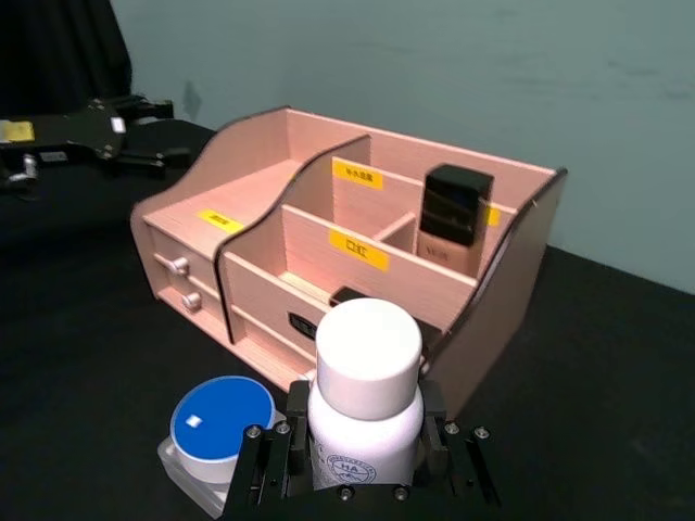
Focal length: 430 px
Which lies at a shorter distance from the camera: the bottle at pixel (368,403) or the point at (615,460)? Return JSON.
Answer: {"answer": "bottle at pixel (368,403)"}
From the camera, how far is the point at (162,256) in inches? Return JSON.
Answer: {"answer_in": 14.5}
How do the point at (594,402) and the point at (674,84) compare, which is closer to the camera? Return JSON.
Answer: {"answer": "point at (594,402)"}
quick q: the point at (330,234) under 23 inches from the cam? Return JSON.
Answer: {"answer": true}
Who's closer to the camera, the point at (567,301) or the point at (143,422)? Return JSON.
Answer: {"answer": "point at (143,422)"}
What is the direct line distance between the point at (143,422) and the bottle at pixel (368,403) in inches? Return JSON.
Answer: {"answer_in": 8.8}
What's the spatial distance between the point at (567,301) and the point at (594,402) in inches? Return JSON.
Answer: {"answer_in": 4.5}
